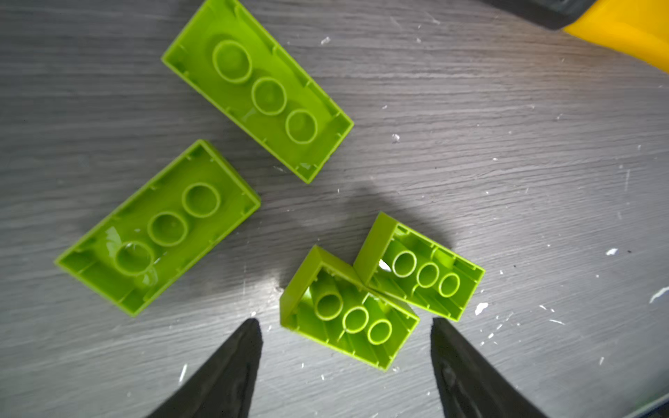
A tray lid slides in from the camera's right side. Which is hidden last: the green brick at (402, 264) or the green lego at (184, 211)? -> The green lego.
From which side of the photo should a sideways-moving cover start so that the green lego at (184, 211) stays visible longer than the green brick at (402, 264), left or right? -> Right.
